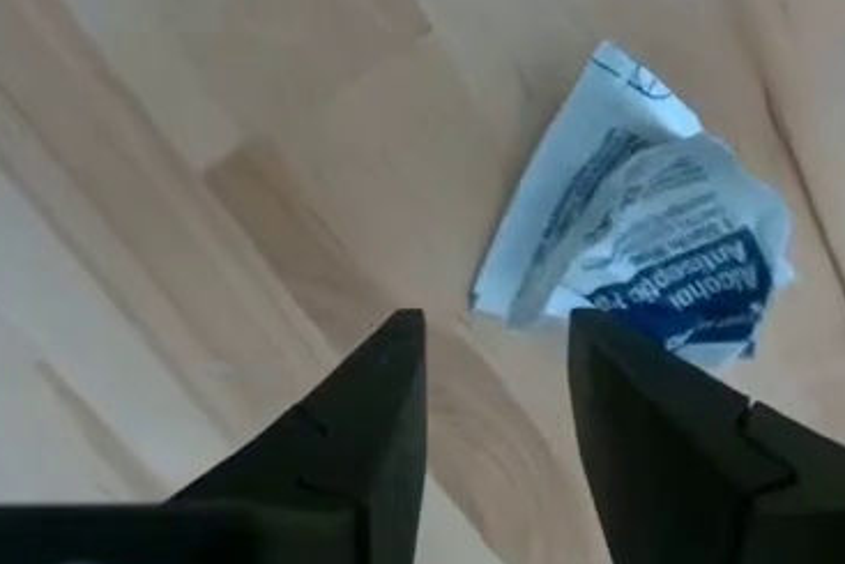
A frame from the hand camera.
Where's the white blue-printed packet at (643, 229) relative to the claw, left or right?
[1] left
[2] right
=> [2]
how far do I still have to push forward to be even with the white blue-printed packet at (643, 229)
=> 1.2 cm.
